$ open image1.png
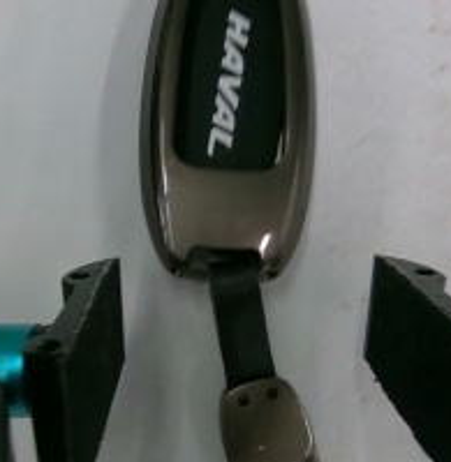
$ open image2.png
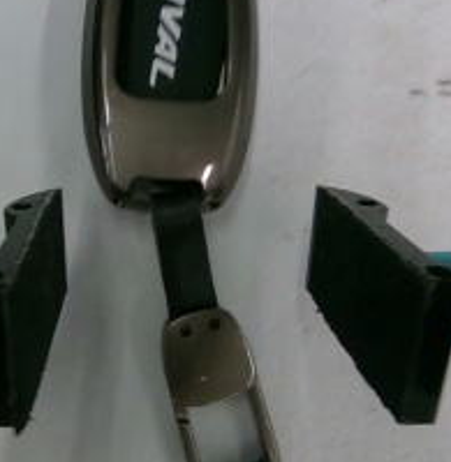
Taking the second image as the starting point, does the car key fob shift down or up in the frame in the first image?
down
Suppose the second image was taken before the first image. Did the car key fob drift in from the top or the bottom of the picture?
the top
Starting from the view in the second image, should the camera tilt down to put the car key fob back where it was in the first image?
no
